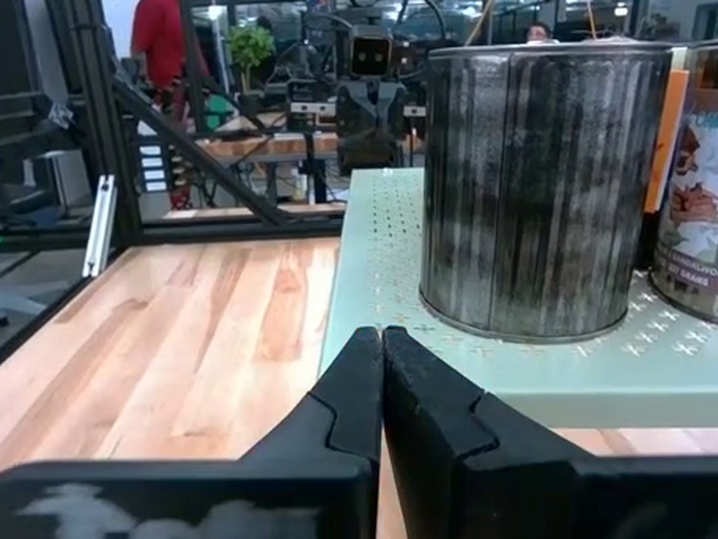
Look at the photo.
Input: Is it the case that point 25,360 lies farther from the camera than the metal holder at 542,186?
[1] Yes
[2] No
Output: 1
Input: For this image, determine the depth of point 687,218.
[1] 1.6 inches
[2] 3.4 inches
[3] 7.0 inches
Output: 3
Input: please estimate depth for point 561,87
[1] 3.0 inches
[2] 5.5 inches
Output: 2
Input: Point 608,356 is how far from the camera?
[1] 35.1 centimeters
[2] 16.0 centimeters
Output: 2
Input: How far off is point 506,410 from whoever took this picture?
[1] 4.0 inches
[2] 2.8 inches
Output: 2
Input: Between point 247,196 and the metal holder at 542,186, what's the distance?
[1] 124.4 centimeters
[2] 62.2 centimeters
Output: 2
